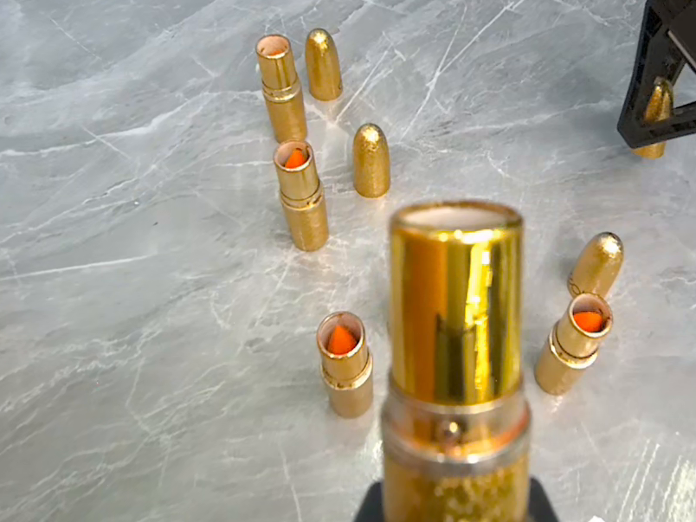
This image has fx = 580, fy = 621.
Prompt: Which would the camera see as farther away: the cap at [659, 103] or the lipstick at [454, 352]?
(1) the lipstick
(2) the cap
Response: 2

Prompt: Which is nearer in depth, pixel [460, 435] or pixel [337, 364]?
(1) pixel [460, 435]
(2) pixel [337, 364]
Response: 1

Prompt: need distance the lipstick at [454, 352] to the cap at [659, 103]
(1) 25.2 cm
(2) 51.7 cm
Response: 1

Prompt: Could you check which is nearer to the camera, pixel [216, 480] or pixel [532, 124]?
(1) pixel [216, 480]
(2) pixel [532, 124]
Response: 1

